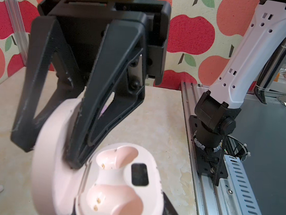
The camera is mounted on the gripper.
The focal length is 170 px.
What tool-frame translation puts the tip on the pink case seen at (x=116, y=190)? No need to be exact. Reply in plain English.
Move the gripper 0 centimeters to the left, 2 centimeters up and 1 centimeter back.
